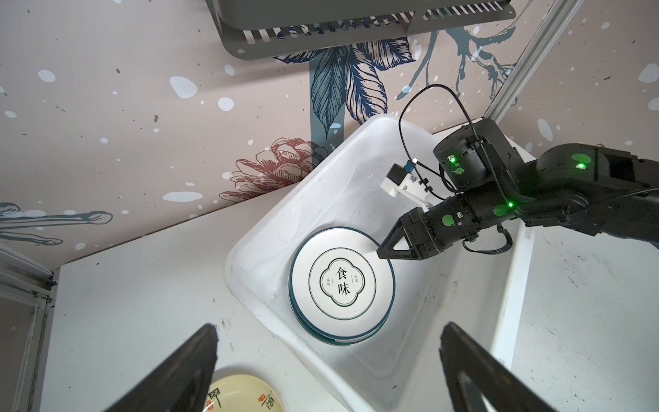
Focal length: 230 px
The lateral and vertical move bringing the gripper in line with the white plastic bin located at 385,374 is 3.5 inches right and 11.1 inches down.
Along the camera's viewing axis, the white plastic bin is 13.6 inches out.
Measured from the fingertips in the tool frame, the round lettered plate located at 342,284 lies 1.1 inches right, 8.4 inches down and 9.4 inches forward.
